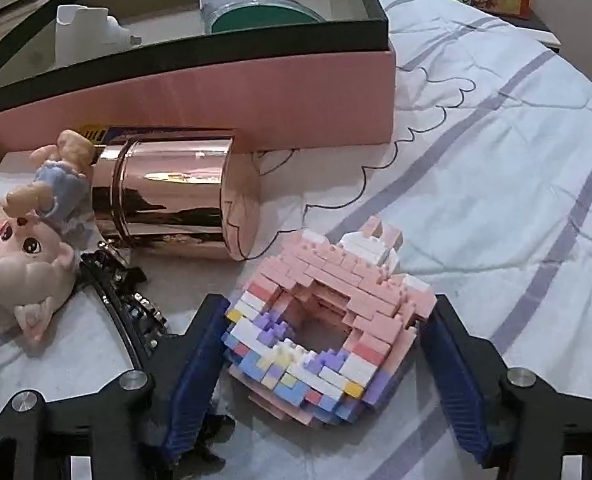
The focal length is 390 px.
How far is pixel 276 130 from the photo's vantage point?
0.167 meters

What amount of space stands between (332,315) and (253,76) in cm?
9.7

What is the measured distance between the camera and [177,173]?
11.9cm

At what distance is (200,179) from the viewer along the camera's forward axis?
11.7 cm

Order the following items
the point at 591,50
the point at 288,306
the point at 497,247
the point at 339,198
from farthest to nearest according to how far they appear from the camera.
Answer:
the point at 591,50
the point at 339,198
the point at 497,247
the point at 288,306

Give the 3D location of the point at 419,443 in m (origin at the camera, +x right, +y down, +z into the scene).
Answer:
(0.033, 0.057, 0.094)

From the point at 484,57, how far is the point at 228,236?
0.653ft

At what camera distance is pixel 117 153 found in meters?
0.125

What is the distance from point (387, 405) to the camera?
0.338 ft

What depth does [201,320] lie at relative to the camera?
3.90 inches

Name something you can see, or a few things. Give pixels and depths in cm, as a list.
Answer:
- black model tower (128, 304): 12.8 cm
- rose-gold can (166, 202): 12.0 cm
- green-lidded container (262, 11): 15.9 cm
- white striped cover (555, 183): 14.3 cm
- pig-headed doll (25, 259): 11.9 cm
- white cup (83, 33): 21.6 cm

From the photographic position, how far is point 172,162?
0.396 feet

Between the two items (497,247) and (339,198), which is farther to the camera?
(339,198)

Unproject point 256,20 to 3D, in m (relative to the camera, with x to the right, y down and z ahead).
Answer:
(-0.020, -0.099, 0.159)

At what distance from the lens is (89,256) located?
0.139 meters

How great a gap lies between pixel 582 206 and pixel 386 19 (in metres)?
0.112

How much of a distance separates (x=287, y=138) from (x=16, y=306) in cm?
13.4
